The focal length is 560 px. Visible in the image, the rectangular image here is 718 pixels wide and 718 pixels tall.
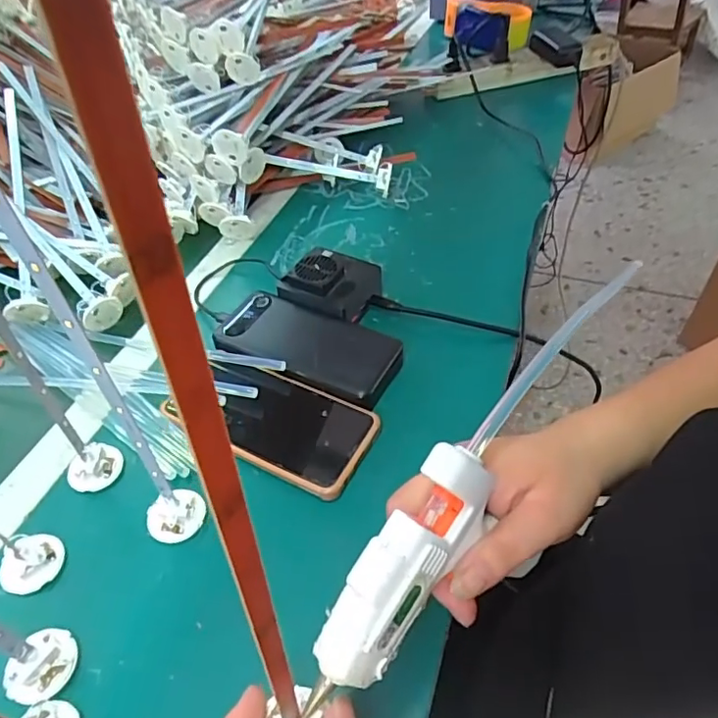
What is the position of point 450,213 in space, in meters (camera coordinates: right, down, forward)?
(0.106, -0.168, 0.649)

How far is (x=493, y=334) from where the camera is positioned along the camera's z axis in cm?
51.1

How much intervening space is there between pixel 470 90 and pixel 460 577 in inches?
29.74

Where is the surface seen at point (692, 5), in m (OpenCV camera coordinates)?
(1.266, -1.340, 2.136)

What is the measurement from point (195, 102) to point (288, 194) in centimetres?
14.1

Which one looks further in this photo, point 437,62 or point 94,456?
point 437,62

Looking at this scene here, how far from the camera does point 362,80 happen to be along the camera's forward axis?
2.330 ft

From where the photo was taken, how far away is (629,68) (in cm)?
194.2

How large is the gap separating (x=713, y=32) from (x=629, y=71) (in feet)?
2.024

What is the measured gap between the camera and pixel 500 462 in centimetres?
28.6

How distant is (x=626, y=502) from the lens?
27.1 centimetres

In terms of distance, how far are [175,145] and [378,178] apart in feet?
0.733

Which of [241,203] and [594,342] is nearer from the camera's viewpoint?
[241,203]

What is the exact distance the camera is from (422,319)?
1.676ft

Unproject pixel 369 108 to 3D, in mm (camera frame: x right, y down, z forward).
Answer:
(13, -321, 722)

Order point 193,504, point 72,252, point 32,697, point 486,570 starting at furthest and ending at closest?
point 72,252 > point 193,504 > point 32,697 > point 486,570

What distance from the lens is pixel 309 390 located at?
17.91 inches

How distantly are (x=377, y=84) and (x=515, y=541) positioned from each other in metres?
0.640

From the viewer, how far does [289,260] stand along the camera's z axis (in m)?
0.590

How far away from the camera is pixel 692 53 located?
7.149 feet

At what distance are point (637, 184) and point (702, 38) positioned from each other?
80.1cm

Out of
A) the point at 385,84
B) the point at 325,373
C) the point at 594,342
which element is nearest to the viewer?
the point at 325,373

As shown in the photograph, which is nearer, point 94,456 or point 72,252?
point 94,456
